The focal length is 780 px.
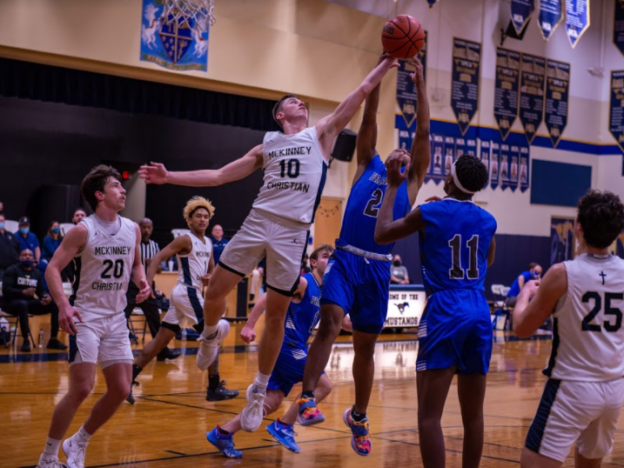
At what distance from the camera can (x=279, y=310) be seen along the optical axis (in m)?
5.37

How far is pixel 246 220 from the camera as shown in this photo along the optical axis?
5336 mm

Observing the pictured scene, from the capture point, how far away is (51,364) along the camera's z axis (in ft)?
32.4

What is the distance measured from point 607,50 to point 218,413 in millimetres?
21779

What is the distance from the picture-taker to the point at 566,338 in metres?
3.56

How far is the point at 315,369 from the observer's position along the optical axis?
5172 mm

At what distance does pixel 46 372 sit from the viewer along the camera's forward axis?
9.25 meters

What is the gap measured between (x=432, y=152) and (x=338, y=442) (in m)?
15.7

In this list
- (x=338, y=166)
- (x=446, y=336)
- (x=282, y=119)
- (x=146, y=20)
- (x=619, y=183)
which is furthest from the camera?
(x=619, y=183)

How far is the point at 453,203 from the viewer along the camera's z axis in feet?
14.2

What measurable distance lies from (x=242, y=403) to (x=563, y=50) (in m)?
19.9

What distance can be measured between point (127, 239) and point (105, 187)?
0.36 metres

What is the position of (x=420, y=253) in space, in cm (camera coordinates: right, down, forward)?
(61, 11, 439)

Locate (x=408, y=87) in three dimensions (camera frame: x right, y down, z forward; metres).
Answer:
(2.52, -3.83, 20.48)

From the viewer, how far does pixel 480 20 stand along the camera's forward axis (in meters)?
22.3

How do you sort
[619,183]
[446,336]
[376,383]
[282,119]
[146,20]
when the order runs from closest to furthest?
[446,336]
[282,119]
[376,383]
[146,20]
[619,183]

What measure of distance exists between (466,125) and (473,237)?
1831cm

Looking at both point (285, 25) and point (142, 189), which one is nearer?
point (285, 25)

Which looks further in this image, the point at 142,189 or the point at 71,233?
the point at 142,189

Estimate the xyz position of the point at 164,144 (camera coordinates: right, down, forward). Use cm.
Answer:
(-416, -251, 2212)

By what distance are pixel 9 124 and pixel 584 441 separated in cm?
1868

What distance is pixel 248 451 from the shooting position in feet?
19.4

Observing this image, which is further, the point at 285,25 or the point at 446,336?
the point at 285,25
